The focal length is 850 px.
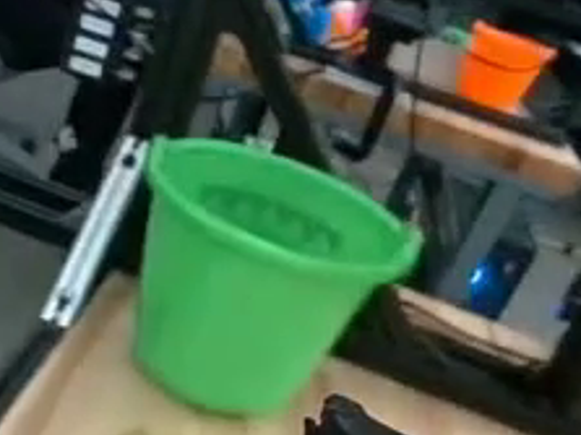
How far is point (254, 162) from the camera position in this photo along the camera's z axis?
0.58 metres

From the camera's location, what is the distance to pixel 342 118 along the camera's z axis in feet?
5.38

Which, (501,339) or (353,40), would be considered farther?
(353,40)

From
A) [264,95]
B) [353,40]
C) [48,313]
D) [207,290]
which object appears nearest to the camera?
[207,290]

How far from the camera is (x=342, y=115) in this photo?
1.64 m

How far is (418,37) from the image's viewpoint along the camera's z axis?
4.936 feet

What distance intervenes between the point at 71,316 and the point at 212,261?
142mm

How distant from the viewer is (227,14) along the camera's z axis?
592 mm

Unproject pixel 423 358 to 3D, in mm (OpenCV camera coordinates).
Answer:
(96, 107, 673)

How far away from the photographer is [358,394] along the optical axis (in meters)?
0.63

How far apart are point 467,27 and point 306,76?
0.46 meters

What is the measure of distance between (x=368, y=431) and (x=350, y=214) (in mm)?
475

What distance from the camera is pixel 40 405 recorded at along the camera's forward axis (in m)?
0.47

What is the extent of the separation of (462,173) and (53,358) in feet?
4.08

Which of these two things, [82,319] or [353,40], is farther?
[353,40]

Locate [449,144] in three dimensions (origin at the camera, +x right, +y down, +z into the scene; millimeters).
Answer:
(268, -125, 1652)

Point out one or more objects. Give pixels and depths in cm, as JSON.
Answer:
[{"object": "green bowl", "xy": [259, 272], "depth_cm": 46.6}]

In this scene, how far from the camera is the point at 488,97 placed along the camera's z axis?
1.84 m
